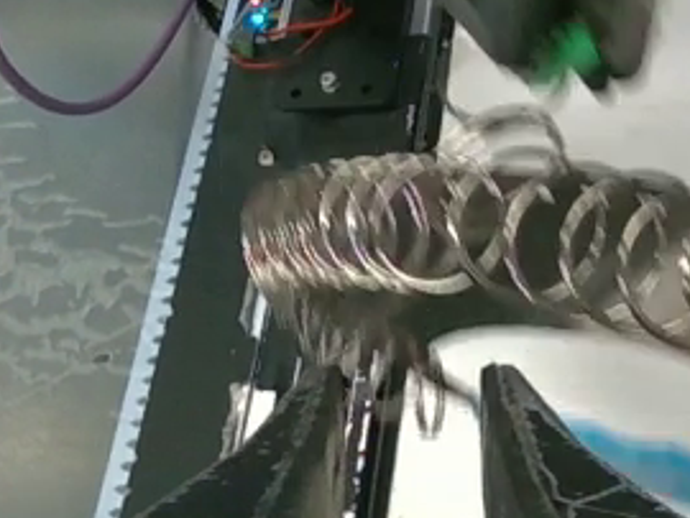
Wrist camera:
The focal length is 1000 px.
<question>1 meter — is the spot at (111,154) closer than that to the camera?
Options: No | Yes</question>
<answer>Yes</answer>
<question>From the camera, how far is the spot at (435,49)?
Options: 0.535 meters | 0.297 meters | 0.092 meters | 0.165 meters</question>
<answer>0.535 meters</answer>
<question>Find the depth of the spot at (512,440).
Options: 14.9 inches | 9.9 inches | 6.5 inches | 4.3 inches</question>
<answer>4.3 inches</answer>
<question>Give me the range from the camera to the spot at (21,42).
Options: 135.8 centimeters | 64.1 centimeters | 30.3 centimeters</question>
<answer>64.1 centimeters</answer>
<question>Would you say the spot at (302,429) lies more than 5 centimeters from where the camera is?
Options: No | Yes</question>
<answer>Yes</answer>
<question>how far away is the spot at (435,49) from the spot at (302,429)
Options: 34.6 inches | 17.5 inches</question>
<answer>17.5 inches</answer>
